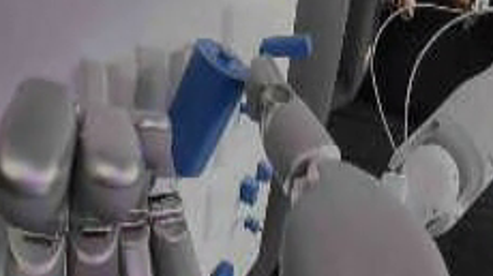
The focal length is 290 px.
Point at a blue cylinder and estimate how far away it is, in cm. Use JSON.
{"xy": [211, 86], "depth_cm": 14.7}
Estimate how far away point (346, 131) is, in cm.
228.5
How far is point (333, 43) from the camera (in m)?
0.55
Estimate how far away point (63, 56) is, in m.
0.11
